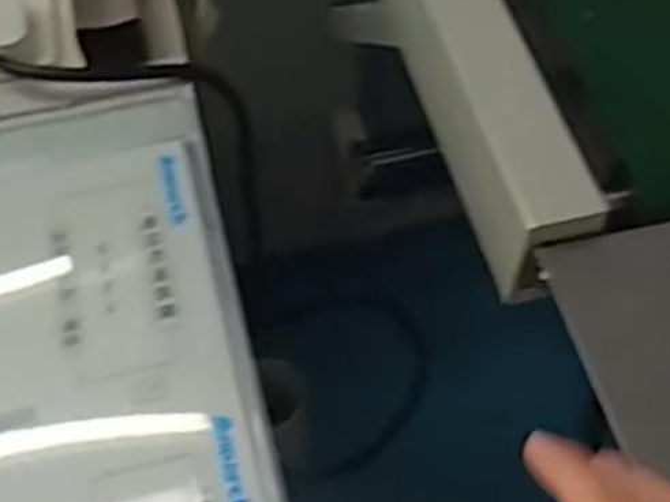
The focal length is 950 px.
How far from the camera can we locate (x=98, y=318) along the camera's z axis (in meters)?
0.42

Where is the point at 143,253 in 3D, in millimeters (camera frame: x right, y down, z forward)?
(-87, 1, 431)

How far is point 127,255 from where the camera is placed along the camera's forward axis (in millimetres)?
430

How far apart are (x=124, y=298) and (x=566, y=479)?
7.88 inches

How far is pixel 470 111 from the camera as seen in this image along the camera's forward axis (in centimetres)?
47.6

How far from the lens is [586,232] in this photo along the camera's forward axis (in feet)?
1.47

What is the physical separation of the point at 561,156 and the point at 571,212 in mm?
30

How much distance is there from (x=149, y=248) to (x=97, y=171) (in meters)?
0.06

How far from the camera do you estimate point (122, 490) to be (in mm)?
379

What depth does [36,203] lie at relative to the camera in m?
0.46

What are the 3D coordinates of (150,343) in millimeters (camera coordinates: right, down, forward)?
(-80, 39, 411)

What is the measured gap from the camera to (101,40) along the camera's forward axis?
20.14 inches

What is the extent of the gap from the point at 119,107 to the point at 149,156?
52mm

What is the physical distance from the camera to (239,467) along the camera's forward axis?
0.38 meters

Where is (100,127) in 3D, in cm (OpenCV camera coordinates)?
(-12.4, -6.5, 49.4)

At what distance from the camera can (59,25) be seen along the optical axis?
1.802 feet
